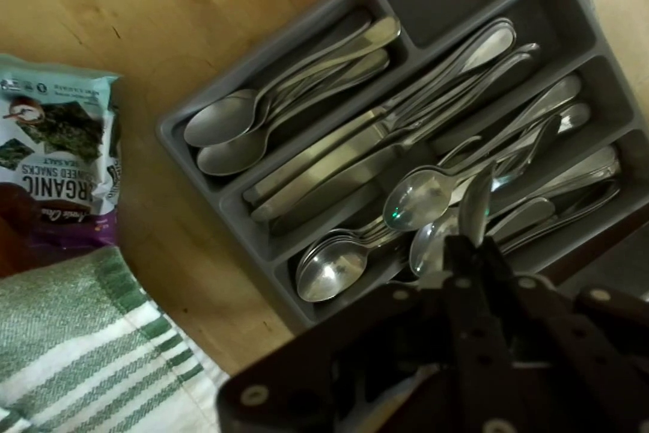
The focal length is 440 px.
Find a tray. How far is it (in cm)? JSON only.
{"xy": [555, 23], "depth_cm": 33.5}
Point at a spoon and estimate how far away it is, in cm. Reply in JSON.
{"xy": [227, 158], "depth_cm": 33.1}
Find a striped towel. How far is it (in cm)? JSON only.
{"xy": [107, 371], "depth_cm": 24.3}
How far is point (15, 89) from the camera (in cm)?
30.7
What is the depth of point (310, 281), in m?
0.352
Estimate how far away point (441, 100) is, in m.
0.345
